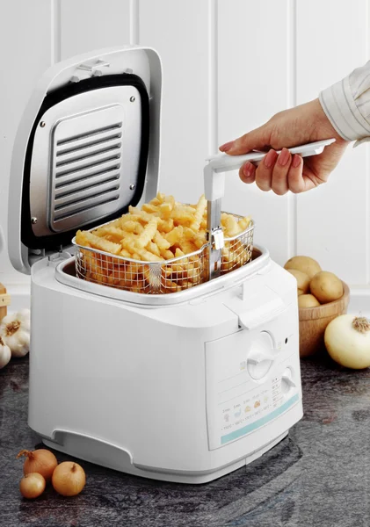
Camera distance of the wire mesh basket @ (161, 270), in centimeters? 139.1
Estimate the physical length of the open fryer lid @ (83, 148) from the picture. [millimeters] 298
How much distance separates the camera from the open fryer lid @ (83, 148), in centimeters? 151.7
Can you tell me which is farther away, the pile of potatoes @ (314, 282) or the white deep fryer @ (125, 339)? pile of potatoes
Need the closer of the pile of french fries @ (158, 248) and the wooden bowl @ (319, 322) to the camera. pile of french fries
